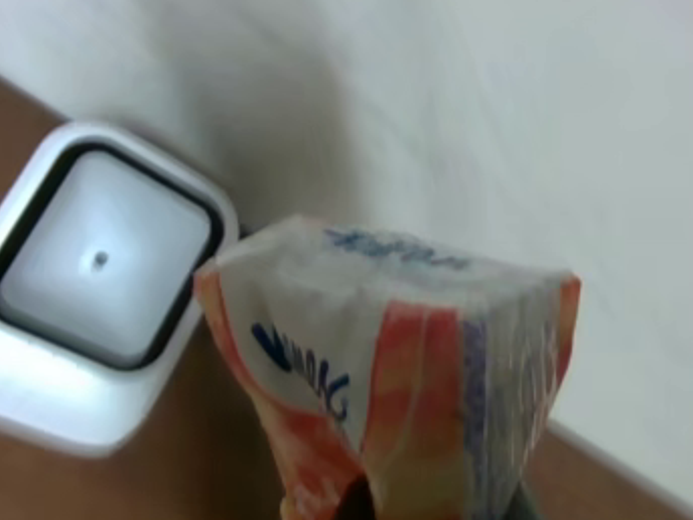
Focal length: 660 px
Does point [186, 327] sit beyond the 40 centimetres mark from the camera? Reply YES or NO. NO.
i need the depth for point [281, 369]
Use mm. About 89 millimetres.
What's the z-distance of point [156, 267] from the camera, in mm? About 286 millimetres.
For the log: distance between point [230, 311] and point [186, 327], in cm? About 20.2 centimetres.
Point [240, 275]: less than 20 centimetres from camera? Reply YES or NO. YES.
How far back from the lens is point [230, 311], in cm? About 9.4 centimetres.
